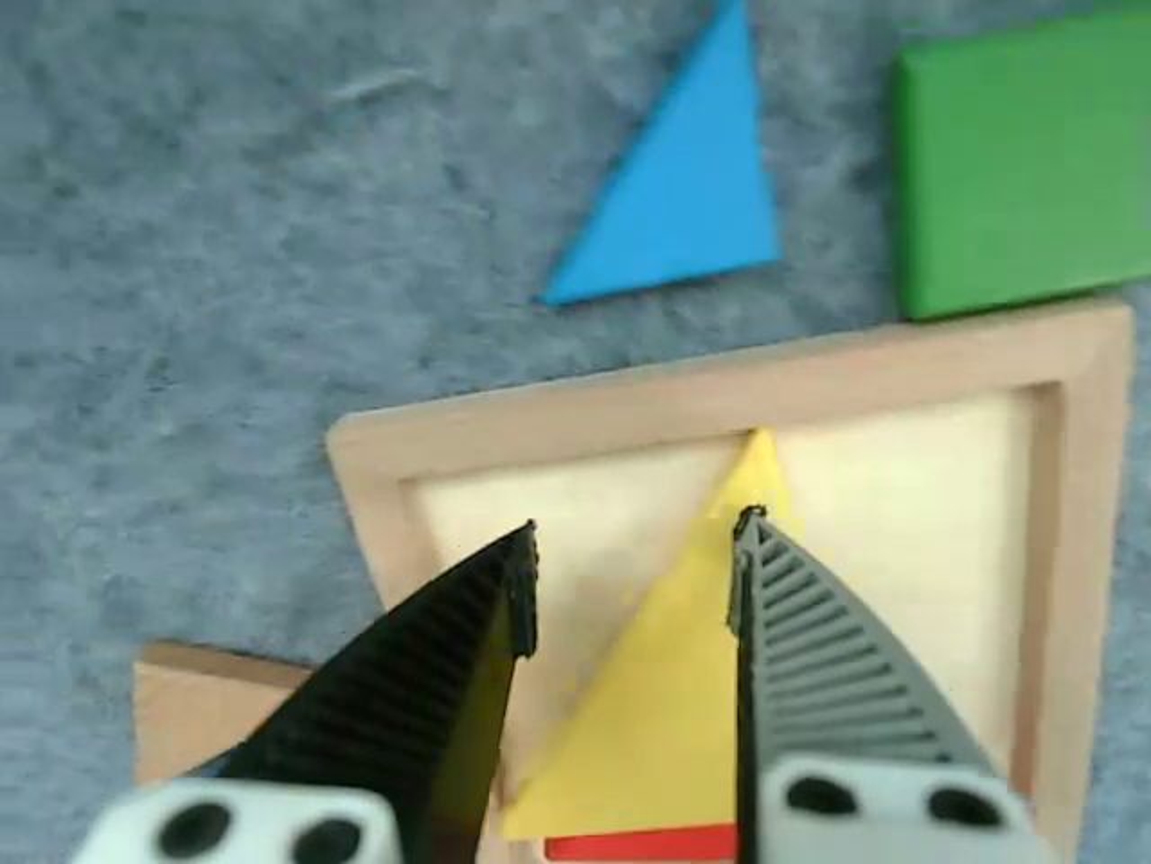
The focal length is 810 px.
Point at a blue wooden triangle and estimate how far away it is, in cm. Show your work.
Position in the image: (684, 171)
Endpoints: (633, 145), (776, 231)
Size in pixels = √((776 - 633)² + (231 - 145)²) = 167 px
Physical size ≈ 2.3 cm
Distance = focal length · physical size / size in pixels = 810 · 2.3 / 167 = 11.2 cm
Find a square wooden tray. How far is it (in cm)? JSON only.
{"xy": [720, 386], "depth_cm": 12.2}
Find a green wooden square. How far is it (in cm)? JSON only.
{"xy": [1026, 162], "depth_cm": 10.6}
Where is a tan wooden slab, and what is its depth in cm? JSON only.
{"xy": [200, 704], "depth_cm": 15.2}
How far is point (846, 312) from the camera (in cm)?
12.5
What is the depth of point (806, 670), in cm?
9.1
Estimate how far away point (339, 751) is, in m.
0.083
